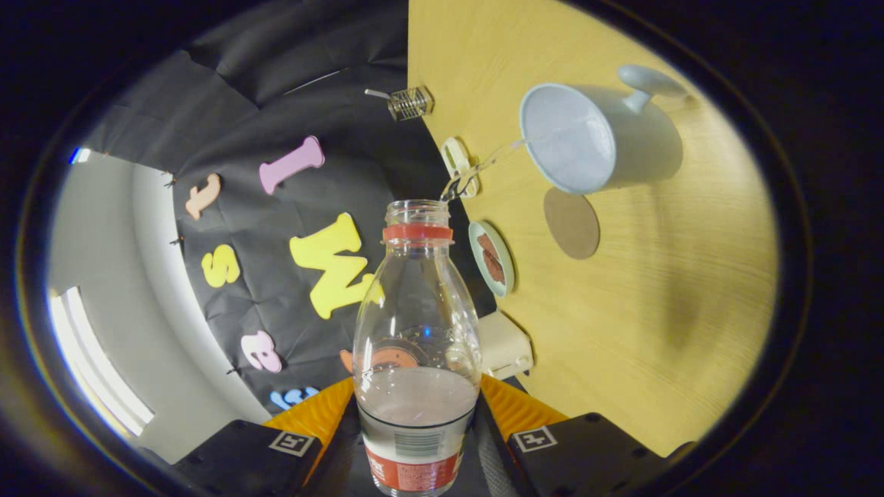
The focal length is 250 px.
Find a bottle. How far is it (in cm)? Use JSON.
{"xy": [417, 347], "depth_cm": 9.3}
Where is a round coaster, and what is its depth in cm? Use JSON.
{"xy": [570, 216], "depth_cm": 26.4}
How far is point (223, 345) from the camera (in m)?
1.025
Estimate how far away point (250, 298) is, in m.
0.937
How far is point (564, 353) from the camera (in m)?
0.401
